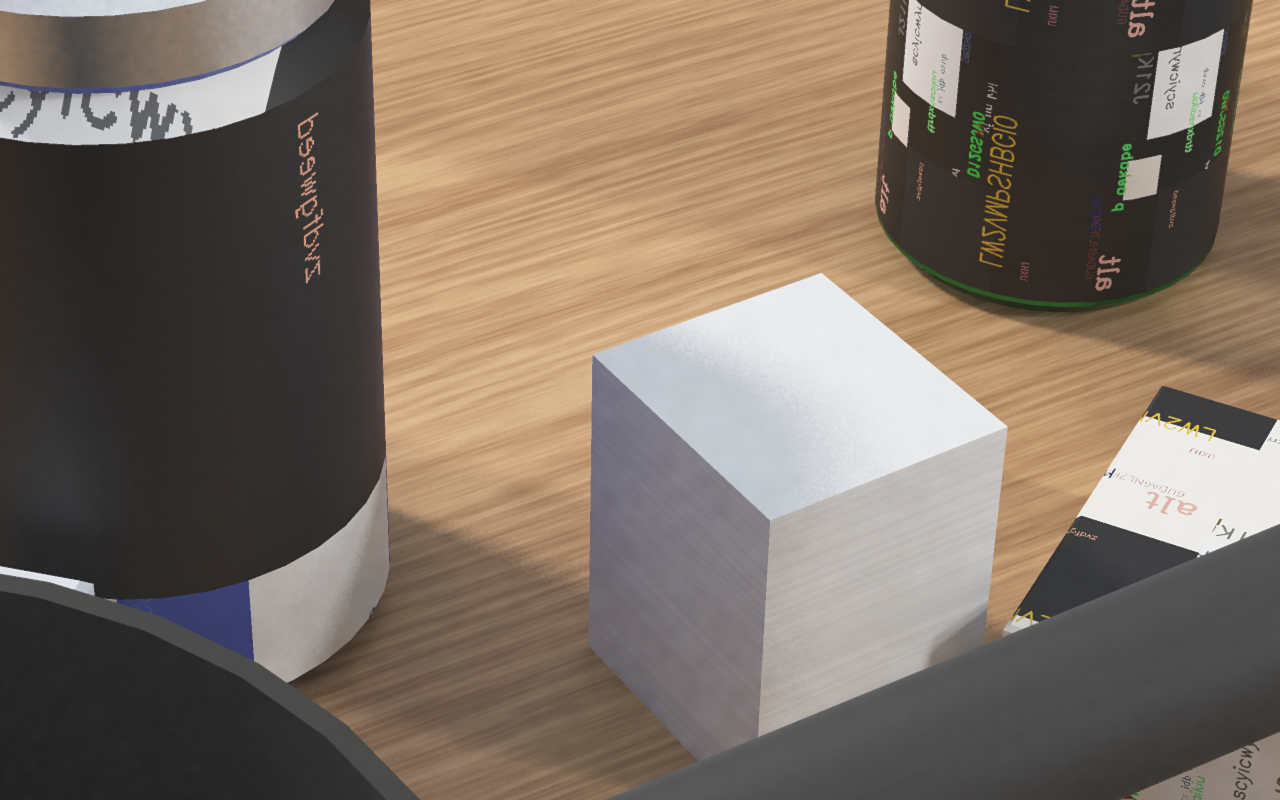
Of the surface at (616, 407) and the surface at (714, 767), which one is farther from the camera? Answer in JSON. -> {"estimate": "surface at (616, 407)"}
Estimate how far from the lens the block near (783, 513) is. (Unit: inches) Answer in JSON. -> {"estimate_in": 18}
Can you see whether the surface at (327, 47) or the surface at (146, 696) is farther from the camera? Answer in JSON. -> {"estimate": "surface at (327, 47)"}
